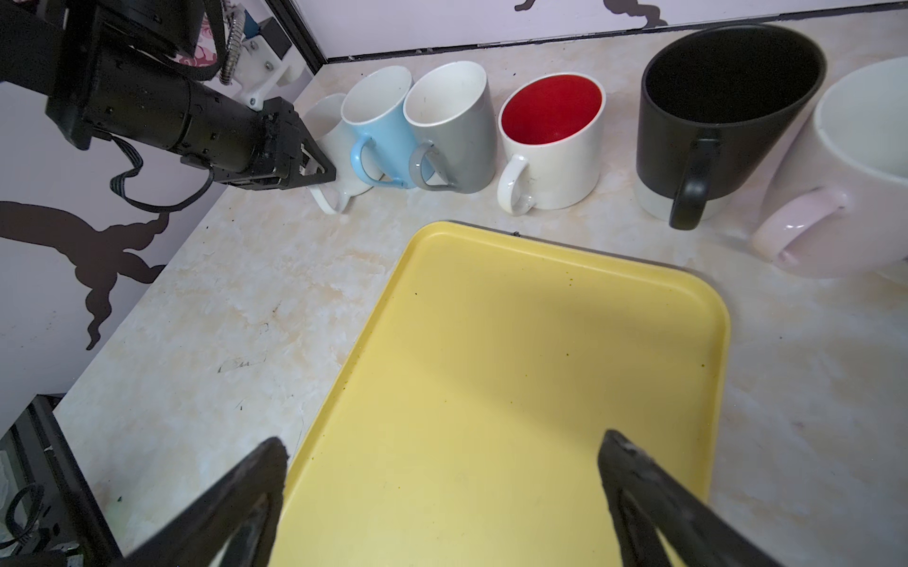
Moving a pointer leftward across the image, is the white mug seen at (550, 116) reached after the light blue mug seen at (373, 103)? Answer in JSON.
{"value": "no"}
Which way should the black mug seen at (726, 85) slide to reach the farther side edge of the photo, right or left? Answer in JSON.
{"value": "left"}
Looking from the camera, on which side of the light blue mug seen at (373, 103) would you fail to find the white mug seen at (550, 116), left or right? Answer in JSON.
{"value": "left"}
Suppose the black mug seen at (726, 85) and the pale mug seen at (332, 133) swapped spots. In the image, which side of the pale mug seen at (332, 133) would the black mug seen at (726, 85) then be on: right or left? Answer in JSON.
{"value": "left"}
If depth is the z coordinate along the optical axis, pointing away from the lens, is the depth of the light blue mug seen at (373, 103) higher than that of the black mug seen at (726, 85)? Answer in JSON.
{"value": "yes"}
